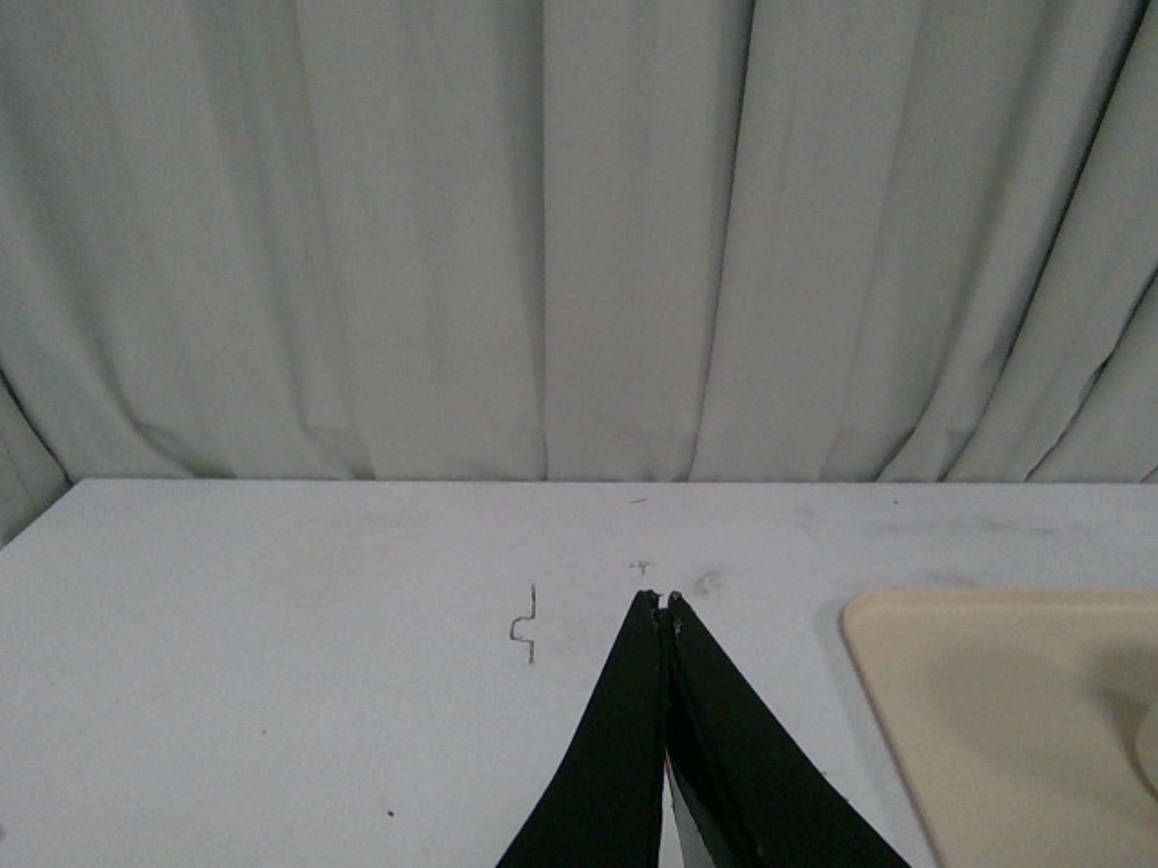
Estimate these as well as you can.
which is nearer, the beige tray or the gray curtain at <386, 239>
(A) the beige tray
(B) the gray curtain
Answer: A
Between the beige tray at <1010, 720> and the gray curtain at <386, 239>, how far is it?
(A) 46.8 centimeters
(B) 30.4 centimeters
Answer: A
